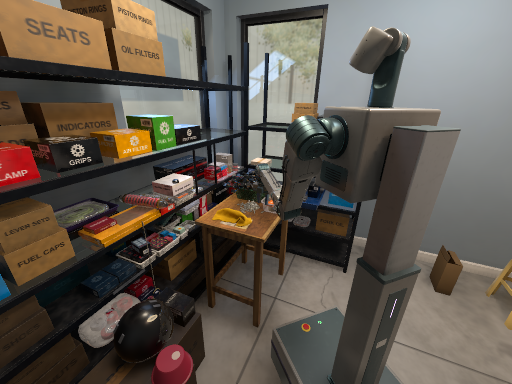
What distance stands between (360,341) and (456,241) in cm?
187.4

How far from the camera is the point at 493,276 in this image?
1984mm

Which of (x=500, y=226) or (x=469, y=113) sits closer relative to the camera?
(x=469, y=113)

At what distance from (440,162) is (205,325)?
1.574 metres

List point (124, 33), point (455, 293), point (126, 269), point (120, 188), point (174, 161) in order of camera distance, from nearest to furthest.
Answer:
point (124, 33)
point (126, 269)
point (120, 188)
point (174, 161)
point (455, 293)

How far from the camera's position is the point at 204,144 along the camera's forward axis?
1413 mm

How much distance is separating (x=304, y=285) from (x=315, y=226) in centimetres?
53.0

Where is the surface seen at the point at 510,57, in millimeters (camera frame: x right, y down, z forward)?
(1709, -903, 1521)

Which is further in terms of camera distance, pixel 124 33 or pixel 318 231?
pixel 318 231

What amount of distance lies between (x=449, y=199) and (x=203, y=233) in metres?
2.057

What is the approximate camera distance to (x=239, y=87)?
1.684 meters

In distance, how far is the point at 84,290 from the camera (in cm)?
100.0

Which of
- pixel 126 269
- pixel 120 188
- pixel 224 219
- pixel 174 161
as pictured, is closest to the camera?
pixel 126 269

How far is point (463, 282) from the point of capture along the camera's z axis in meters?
1.931

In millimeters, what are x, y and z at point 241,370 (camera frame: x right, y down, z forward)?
(-81, 1002, 1271)

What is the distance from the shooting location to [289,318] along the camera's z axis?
158.0cm

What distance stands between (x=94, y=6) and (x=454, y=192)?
8.568 feet

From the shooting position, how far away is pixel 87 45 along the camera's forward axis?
78.9cm

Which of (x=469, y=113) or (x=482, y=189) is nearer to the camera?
(x=469, y=113)

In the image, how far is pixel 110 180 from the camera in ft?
4.644

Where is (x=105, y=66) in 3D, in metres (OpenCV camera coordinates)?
(-0.568, -0.474, 0.855)

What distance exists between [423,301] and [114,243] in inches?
83.97

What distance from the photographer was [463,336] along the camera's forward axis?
148.3cm
